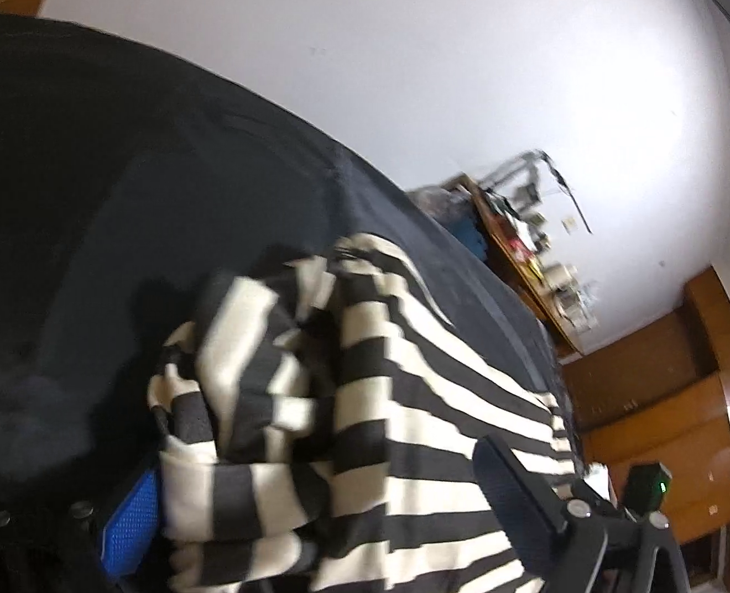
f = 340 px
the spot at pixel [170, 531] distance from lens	6.3 cm
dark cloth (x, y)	[60, 237]
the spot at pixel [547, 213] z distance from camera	186.9 cm
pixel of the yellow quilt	can't see any yellow quilt
